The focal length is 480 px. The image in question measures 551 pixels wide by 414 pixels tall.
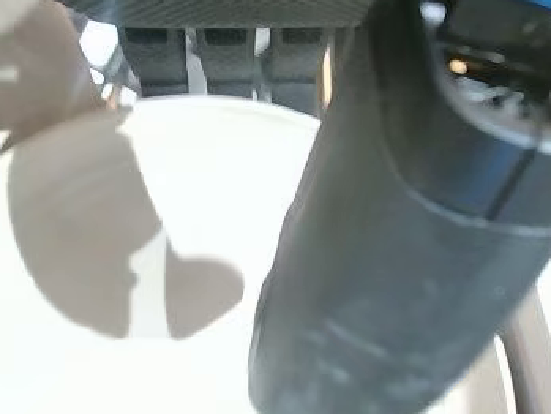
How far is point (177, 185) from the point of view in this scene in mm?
160

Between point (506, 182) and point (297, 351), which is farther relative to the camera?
point (297, 351)

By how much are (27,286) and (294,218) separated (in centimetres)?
11.6

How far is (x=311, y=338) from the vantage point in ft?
0.23

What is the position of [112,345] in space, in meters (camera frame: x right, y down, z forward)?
(-0.052, 0.044, 0.158)

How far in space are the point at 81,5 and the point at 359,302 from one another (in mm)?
58

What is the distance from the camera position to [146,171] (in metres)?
0.16

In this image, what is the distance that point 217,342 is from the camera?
165mm

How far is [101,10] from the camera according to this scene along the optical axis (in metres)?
0.07

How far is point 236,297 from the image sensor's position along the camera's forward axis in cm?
16.8

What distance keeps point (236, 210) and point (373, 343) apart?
0.348 ft

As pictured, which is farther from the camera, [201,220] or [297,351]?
[201,220]

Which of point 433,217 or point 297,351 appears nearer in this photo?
point 433,217

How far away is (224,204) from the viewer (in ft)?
0.54

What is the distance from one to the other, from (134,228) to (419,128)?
133mm

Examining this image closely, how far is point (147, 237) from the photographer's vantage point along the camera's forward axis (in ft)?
0.54

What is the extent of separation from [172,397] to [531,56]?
0.14 metres

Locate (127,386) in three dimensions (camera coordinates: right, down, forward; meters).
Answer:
(-0.046, 0.055, 0.154)

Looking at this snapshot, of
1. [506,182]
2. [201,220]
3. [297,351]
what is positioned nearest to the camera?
[506,182]

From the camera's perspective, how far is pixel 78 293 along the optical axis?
0.16 m

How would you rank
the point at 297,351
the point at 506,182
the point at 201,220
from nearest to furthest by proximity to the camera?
the point at 506,182 < the point at 297,351 < the point at 201,220

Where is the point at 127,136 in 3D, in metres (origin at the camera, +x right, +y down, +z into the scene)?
(-0.047, -0.022, 0.153)

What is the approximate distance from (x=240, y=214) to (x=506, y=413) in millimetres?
117
